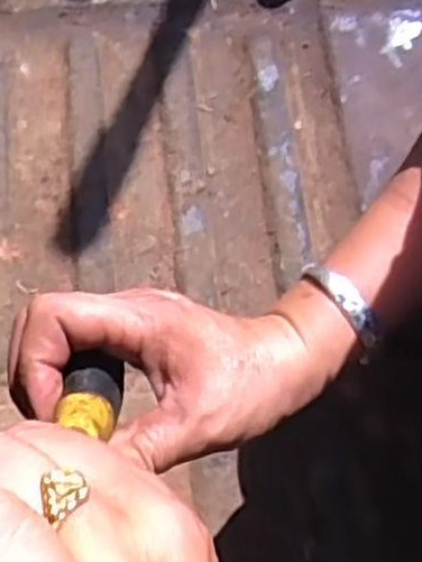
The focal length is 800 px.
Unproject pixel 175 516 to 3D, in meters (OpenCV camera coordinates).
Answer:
(-0.008, 0.051, 0.182)

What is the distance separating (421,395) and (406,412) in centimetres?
1.7

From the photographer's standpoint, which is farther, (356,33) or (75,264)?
(356,33)

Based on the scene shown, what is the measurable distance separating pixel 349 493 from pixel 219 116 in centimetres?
30.3

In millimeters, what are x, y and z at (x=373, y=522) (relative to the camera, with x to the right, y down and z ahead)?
(112, 165, 571)

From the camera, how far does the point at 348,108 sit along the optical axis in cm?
64.5

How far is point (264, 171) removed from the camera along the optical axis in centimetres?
62.3

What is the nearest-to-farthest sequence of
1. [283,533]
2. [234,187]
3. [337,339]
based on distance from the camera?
[337,339] < [283,533] < [234,187]

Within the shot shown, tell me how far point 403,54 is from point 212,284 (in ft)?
0.853

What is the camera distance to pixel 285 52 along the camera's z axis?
0.660 meters

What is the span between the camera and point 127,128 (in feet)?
2.081

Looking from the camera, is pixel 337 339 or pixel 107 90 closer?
pixel 337 339

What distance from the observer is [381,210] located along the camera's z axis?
0.381m

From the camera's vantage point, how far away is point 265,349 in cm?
34.2

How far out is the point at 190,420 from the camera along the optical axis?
313mm

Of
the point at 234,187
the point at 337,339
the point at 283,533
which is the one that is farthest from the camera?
the point at 234,187

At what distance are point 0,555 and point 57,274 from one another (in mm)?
453

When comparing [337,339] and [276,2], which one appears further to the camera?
[276,2]

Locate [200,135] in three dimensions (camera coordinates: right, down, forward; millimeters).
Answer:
(-9, -118, 635)

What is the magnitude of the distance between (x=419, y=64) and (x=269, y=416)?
429 mm

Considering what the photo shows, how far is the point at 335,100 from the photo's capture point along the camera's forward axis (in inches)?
25.45

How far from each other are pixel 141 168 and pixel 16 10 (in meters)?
0.184

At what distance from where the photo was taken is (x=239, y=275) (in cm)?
60.5
